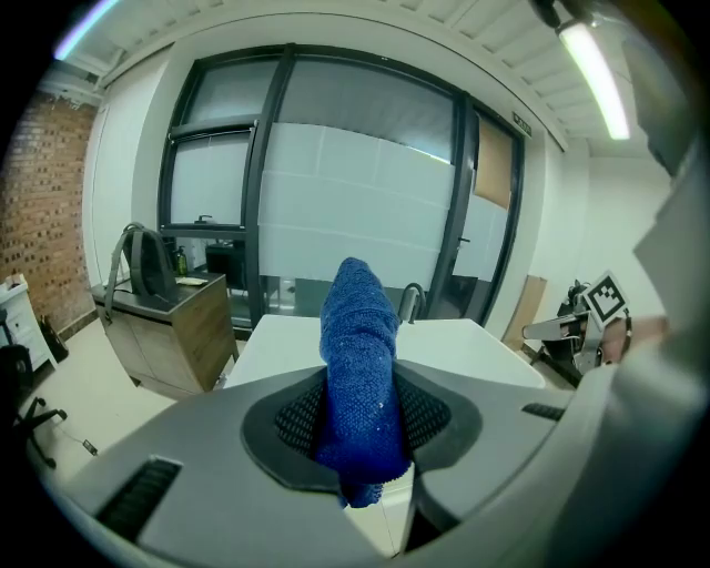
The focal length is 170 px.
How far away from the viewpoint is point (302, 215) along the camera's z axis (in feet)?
3.71

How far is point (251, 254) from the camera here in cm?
111.0

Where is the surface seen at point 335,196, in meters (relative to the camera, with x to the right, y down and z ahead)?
(-0.156, -0.620, 1.127)

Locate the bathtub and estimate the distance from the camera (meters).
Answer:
[455,344], 0.863 meters

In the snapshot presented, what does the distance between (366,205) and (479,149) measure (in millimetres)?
1255

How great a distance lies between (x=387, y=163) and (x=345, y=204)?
1.508ft

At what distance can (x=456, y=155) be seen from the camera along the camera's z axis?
45.19 inches

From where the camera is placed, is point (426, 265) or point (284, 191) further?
point (426, 265)

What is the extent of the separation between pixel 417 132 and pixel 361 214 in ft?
2.84

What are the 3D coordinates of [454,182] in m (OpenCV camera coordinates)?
(0.845, -0.877, 1.218)

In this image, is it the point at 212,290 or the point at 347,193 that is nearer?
the point at 212,290

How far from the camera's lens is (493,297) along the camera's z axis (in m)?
1.62

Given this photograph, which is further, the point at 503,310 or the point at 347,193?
the point at 503,310

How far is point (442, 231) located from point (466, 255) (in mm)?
382

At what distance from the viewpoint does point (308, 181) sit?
1.06m

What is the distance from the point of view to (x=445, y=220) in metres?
1.31

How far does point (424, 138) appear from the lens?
1.07 meters

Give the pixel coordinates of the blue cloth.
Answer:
(361, 377)

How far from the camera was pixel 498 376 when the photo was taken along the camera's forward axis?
0.64 metres
